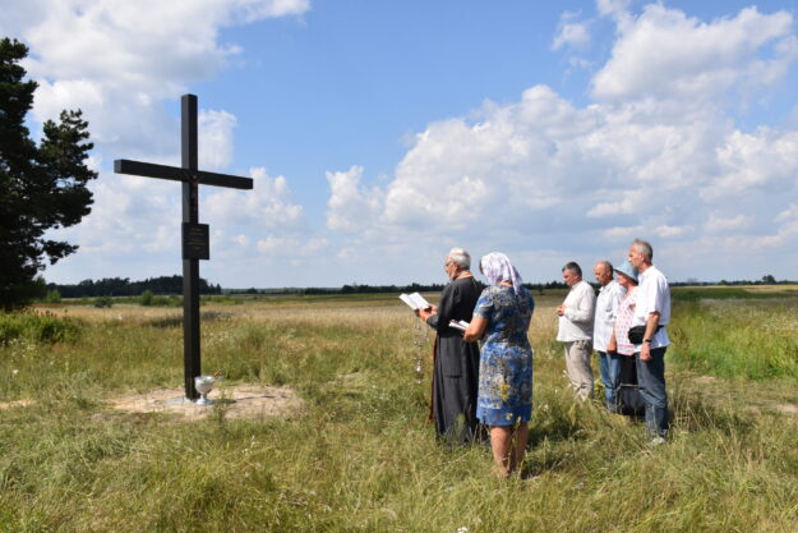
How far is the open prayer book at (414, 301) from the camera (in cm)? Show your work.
Endpoints: (398, 296), (430, 304)
Physical size ≈ 29.9 cm
Apparent size = √((430 - 398)² + (304 - 296)²) = 33 px
Focal length ≈ 730 px
Depth = focal length · physical size / apparent size = 730 · 29.9 / 33 = 661.4 cm
